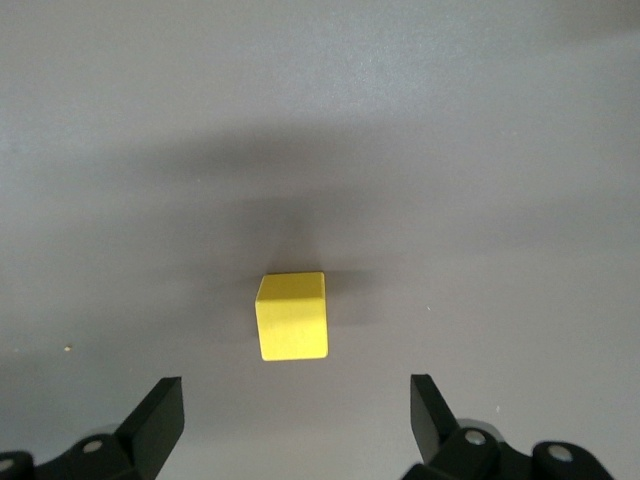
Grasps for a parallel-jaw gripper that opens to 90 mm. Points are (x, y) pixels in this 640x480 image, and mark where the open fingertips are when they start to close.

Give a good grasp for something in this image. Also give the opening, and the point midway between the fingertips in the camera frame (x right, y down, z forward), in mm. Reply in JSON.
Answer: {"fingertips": [[250, 312], [340, 308]], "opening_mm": 72, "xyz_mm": [-21, 55, 309]}

